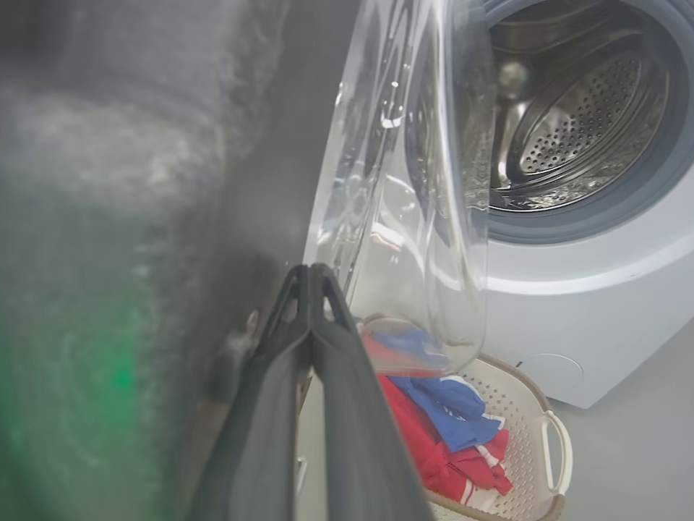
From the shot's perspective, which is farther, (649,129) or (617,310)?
(617,310)

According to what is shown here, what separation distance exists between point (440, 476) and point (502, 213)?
377 mm

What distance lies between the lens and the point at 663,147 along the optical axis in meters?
0.433

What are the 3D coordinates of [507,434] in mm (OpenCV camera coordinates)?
(244, 267, 559)

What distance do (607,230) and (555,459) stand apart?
1.028 feet

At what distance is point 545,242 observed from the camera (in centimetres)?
53.2

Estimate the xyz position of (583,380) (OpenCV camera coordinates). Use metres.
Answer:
(0.416, 0.213, 0.645)

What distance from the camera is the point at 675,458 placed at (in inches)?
26.36

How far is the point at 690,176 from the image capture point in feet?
1.417

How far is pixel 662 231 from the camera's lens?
0.476 metres

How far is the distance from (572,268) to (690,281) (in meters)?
0.142

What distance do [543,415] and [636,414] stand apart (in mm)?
379

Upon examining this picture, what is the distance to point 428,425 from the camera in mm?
486

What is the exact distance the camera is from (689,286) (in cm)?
49.1

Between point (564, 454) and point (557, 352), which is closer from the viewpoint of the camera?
point (564, 454)

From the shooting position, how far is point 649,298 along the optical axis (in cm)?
51.7

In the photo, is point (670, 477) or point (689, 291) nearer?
point (689, 291)

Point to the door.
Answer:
[47,217]
